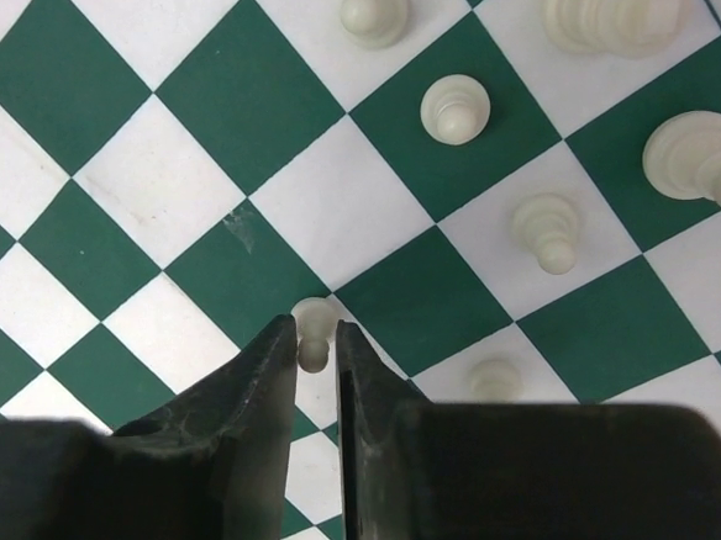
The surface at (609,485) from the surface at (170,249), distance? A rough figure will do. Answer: About 6 inches, straight-line.
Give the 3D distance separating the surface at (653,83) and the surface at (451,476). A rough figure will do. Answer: 5 inches or so.
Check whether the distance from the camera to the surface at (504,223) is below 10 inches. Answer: yes
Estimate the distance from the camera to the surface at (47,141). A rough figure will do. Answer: Roughly 6 inches from the viewpoint.
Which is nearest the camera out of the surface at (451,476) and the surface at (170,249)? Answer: The surface at (451,476) is nearer.
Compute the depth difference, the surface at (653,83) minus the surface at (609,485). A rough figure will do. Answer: Around 3 inches deeper.
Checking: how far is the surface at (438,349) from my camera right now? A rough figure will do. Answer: Depth: 6 inches.
